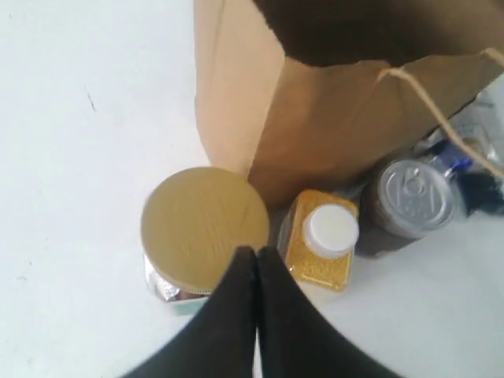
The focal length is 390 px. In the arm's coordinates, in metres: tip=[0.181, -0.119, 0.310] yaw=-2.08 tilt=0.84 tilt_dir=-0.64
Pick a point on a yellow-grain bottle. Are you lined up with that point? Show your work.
Yellow-grain bottle: pixel (321, 245)
Spot straight below the gripper: (208, 341)
Gap right in the picture ≈ 0.073 m
Gap up in the picture ≈ 0.057 m
Picture right, in the arm's axes = (cos(yaw), sin(yaw)) = (cos(-2.08), sin(-2.08)) = (-0.487, -0.873)
Picture up, in the arm's axes = (-sin(yaw), cos(yaw)) = (0.873, -0.487)
Move = gap right × picture right + gap up × picture up = 0.073 × (-0.487, -0.873) + 0.057 × (0.873, -0.487) = (0.014, -0.091) m
New position = tip + move = (0.181, -0.119) + (0.014, -0.091) = (0.195, -0.210) m
Distance to move = √(0.014² + (-0.091)²) = 0.092 m
Lined up (within 0.02 m)? 0.092 ≥ 0.02, so no
